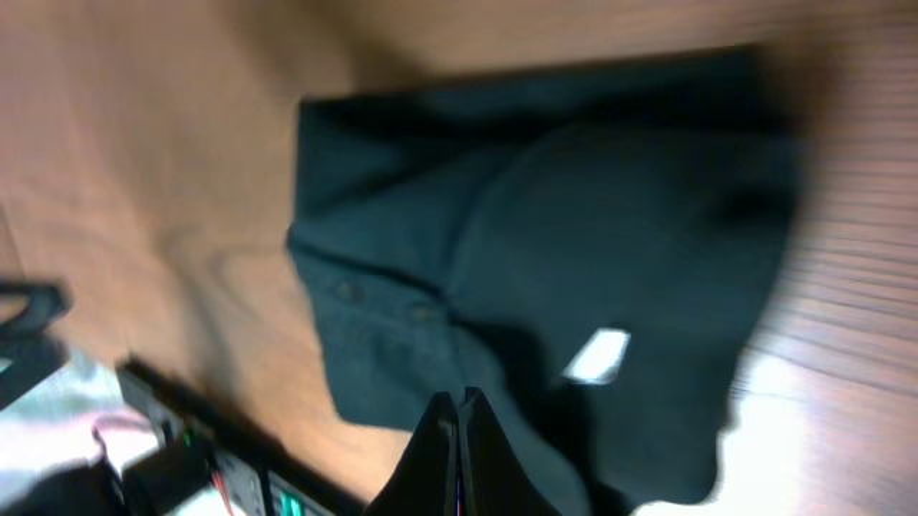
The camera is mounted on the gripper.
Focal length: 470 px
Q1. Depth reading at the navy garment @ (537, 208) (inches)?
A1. About 7.3 inches.

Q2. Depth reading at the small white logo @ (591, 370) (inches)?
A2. About 7.8 inches.

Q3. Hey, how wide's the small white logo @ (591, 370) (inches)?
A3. About 0.6 inches.

